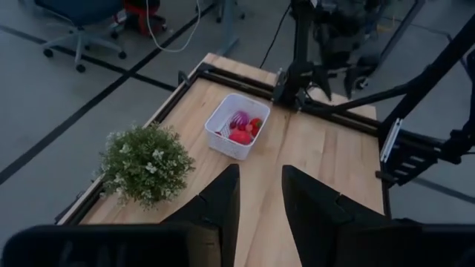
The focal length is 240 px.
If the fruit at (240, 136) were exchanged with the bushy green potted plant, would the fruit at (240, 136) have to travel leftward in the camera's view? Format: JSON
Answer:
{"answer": "yes"}
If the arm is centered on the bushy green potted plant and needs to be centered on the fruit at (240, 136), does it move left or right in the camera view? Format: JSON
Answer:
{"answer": "right"}
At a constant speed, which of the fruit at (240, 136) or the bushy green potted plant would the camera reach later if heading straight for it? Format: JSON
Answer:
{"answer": "the fruit"}
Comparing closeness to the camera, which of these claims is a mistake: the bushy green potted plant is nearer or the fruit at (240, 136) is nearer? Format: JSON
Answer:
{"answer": "the fruit is nearer"}
